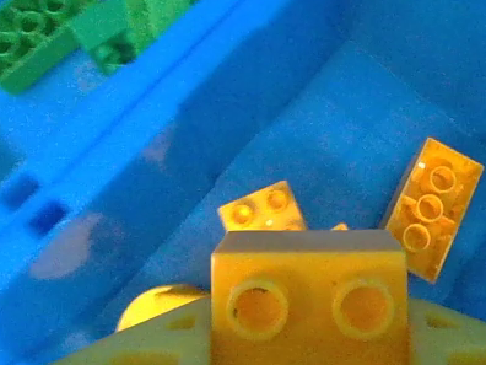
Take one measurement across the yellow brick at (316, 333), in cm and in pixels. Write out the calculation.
Actual size ≈ 3.1 cm
Endpoints: (212, 333), (408, 333)
Apparent size = 408 − 212 = 196 px
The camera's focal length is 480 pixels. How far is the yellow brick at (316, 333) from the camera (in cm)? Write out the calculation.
Depth = focal length × actual size ÷ apparent size = 480 × 3.1 ÷ 196 = 7.6 cm
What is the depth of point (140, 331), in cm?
7.6
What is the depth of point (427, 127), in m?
0.265
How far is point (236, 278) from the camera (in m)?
0.076
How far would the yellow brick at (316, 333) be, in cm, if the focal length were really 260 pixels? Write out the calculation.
Depth = focal length × actual size ÷ apparent size = 260 × 3.1 ÷ 196 = 4.1 cm
